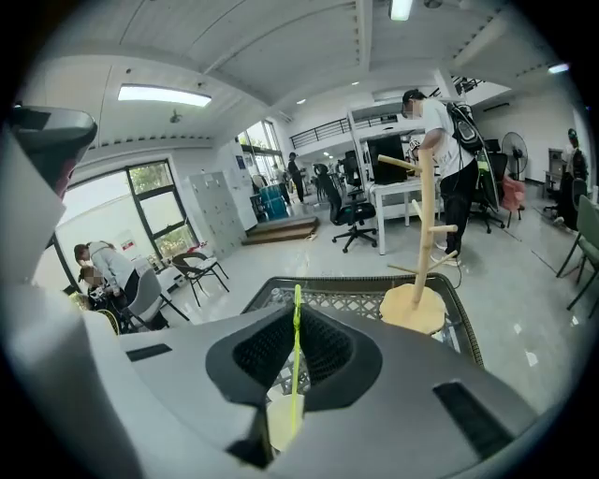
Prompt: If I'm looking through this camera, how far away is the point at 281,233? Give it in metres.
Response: Roughly 2.76 m

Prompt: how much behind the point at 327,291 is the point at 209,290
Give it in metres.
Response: Roughly 1.30 m

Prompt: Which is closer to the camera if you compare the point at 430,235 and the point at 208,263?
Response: The point at 430,235

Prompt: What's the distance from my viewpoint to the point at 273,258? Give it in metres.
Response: Roughly 2.12 m

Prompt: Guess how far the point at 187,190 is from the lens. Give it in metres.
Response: Roughly 2.20 m

